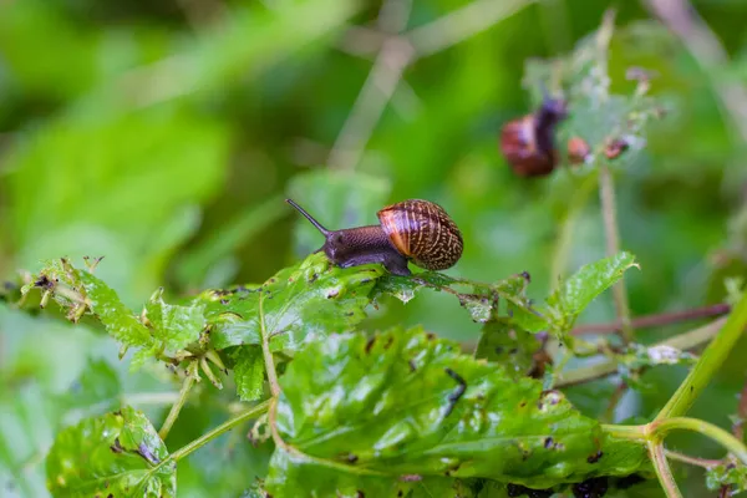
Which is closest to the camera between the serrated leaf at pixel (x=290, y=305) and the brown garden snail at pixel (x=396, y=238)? The serrated leaf.
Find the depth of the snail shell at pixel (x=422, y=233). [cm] Around 22.6 centimetres.
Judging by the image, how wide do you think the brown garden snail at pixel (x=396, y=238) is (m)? Around 0.016 metres.
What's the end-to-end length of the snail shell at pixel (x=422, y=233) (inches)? Around 0.8 inches.
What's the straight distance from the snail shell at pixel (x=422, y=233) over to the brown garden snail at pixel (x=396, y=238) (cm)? Around 0.7 centimetres.
